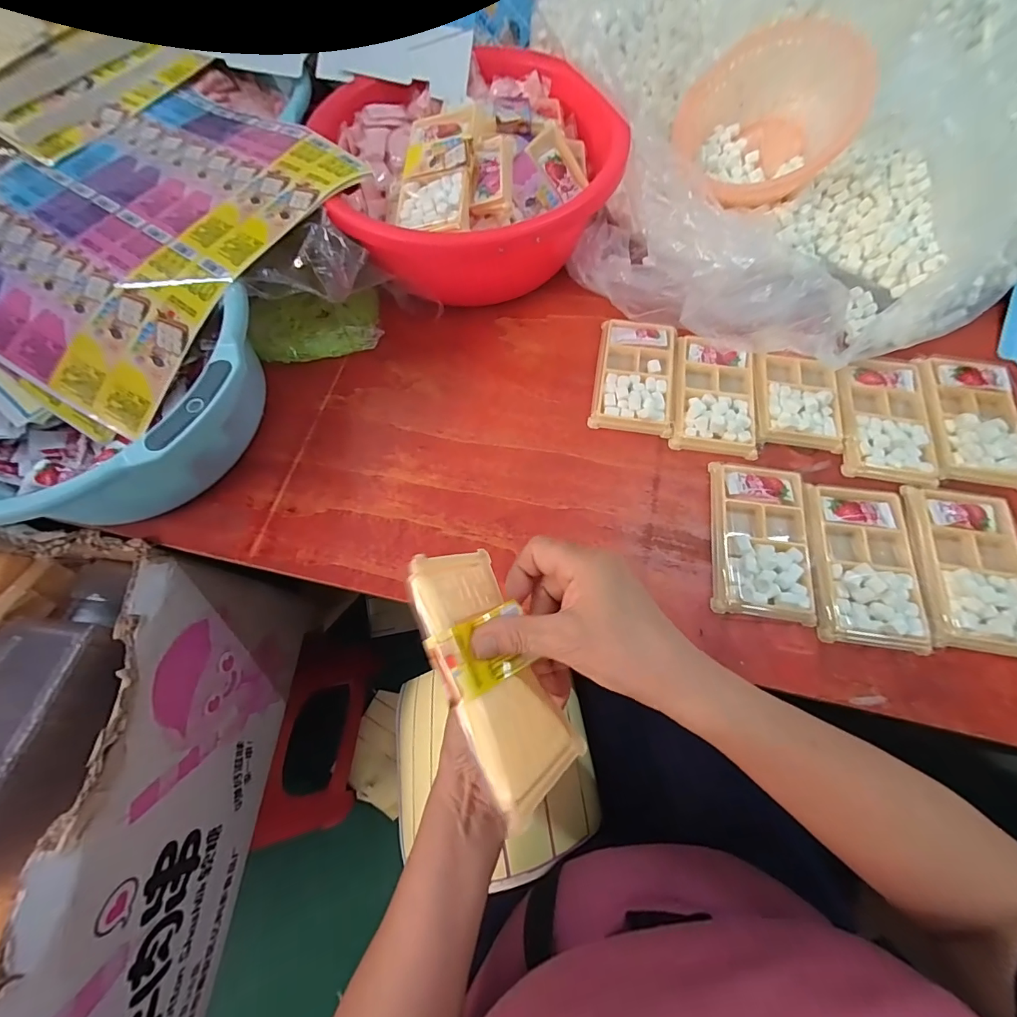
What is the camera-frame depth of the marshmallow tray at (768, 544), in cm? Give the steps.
Edge pixels: (761, 467), (763, 616)
Real size across the line of sight: about 12.9 cm
Size in pixels = sqrt((763 - 761)^2 + (616 - 467)^2) = 149 px
Focal length: about 430 px
Depth = focal length * real size / size in pixels = 430 * 12.9 / 149 = 37.2 cm
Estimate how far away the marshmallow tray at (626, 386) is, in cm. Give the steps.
Edge pixels: (644, 323), (628, 431)
Real size across the line of sight: about 11.3 cm
Size in pixels = sqrt((644 - 628)^2 + (431 - 323)^2) = 109 px
Depth = focal length * real size / size in pixels = 430 * 11.3 / 109 = 44.6 cm
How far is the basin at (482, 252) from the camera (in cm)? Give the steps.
Edge pixels: (308, 126), (629, 128)
Real size across the line of sight: about 36.5 cm
Size in pixels = sqrt((629 - 308)^2 + (128 - 126)^2) = 321 px
Depth = focal length * real size / size in pixels = 430 * 36.5 / 321 = 48.9 cm
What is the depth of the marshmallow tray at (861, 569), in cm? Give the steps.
Edge pixels: (862, 489), (876, 646)
Real size across the line of sight: about 12.9 cm
Size in pixels = sqrt((876 - 862)^2 + (646 - 489)^2) = 158 px
Depth = focal length * real size / size in pixels = 430 * 12.9 / 158 = 35.1 cm
